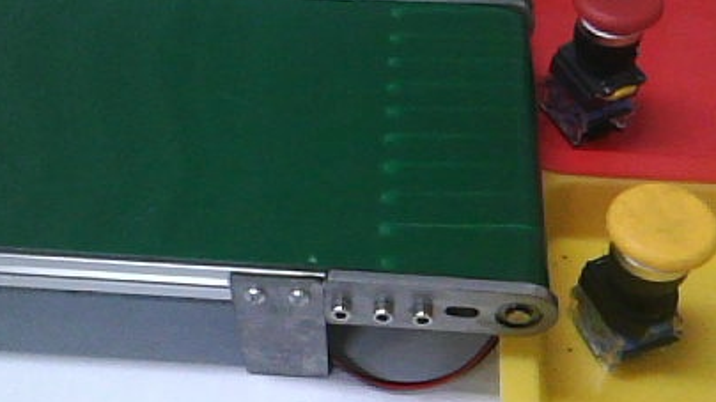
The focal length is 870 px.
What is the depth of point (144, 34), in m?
0.372
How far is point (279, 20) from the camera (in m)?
0.378
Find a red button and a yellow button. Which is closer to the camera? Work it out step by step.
Red button: at (617, 2), depth ≈ 37.2 cm
Yellow button: at (660, 225), depth ≈ 30.5 cm
Comparison: 30.5 < 37.2
Closer to the camera: yellow button
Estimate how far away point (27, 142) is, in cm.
33.6
